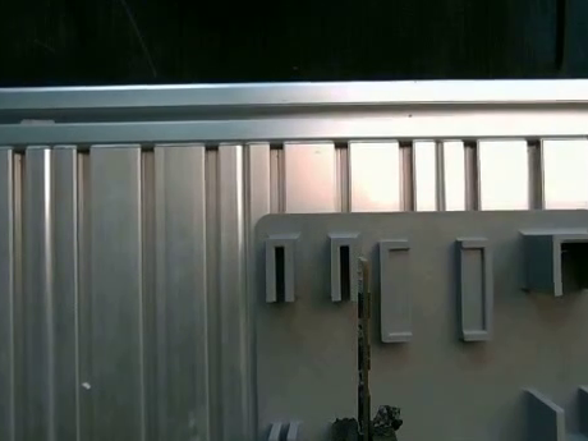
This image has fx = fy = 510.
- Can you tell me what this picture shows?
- A grey board with raised rectangular holders and slots lies on a ribbed, silvery metal surface, with a dark area beyond it.
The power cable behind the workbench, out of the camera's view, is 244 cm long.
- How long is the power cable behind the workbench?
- The power cable behind the workbench is 244 cm long.
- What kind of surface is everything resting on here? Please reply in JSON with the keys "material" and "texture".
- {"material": "metal", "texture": "ribbed with long parallel grooves"}
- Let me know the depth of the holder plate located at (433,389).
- 295 millimetres
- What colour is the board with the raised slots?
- Grey
